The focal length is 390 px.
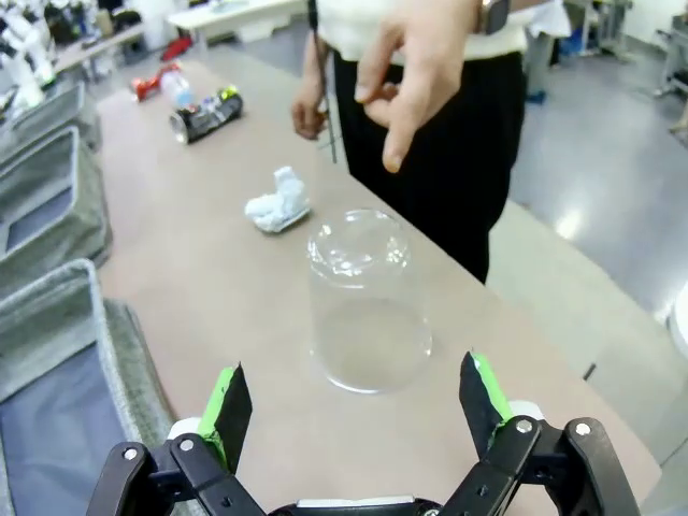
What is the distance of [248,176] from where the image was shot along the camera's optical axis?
467 mm

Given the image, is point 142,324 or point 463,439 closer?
point 463,439

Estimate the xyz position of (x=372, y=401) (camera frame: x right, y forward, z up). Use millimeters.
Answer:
(22, 263, -93)

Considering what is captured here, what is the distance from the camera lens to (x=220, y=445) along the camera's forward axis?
103mm

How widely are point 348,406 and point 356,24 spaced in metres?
0.461

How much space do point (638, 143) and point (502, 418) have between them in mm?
2777

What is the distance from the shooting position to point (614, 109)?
89.82 inches

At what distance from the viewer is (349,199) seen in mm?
413

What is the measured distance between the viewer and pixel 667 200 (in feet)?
5.157

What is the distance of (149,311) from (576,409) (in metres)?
0.368

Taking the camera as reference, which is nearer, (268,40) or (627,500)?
(627,500)

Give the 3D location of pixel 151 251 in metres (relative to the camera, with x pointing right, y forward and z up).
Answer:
(-0.207, 0.394, 0.018)

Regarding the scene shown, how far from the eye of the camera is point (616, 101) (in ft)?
7.764

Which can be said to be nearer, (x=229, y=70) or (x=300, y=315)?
(x=300, y=315)

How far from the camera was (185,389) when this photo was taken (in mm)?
280

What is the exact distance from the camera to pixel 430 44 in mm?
254

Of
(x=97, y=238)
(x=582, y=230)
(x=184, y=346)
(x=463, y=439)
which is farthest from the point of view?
(x=582, y=230)

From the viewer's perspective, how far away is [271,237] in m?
0.386

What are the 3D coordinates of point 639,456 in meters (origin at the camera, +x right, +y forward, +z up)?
(0.212, 0.197, -0.134)

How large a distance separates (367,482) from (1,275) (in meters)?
0.417

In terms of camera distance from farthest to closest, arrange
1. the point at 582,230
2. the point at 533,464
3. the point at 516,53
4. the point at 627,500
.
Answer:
1. the point at 582,230
2. the point at 516,53
3. the point at 533,464
4. the point at 627,500

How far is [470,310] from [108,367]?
0.881ft

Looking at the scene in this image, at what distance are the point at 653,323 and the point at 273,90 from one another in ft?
9.167
